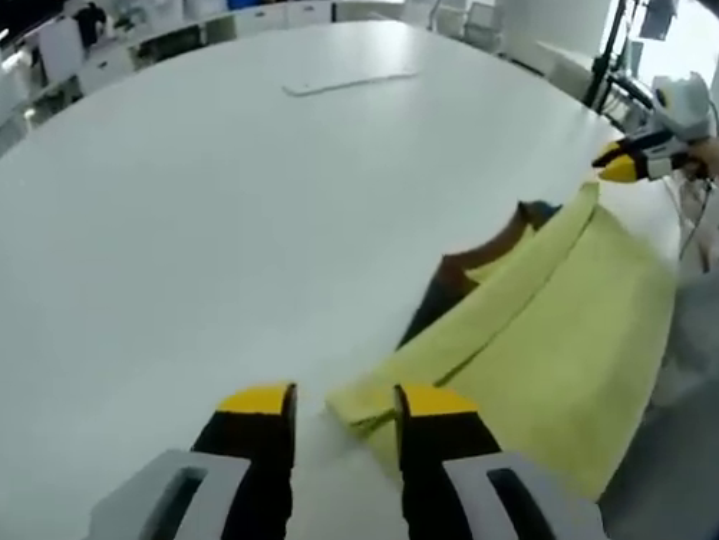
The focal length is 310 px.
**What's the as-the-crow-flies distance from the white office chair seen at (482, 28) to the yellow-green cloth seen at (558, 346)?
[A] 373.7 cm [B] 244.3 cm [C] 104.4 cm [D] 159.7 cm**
[A] 373.7 cm

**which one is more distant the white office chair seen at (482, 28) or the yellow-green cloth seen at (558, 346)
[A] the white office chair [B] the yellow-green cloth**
[A] the white office chair

